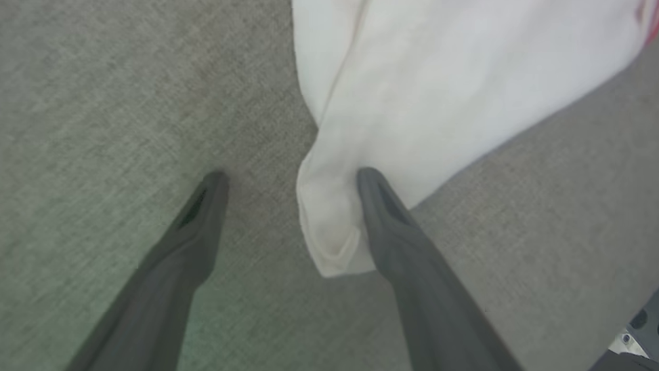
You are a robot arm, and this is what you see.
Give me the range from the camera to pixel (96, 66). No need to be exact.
87 millimeters

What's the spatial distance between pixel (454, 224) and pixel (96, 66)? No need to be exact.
118 millimeters

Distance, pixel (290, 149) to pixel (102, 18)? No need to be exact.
65 millimeters

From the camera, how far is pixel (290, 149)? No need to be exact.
97 millimeters

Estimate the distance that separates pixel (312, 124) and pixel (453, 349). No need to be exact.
65 millimeters

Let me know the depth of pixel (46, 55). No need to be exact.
84 millimeters

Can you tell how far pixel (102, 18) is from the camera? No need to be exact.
86 millimeters

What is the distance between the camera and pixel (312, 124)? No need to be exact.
98 millimeters

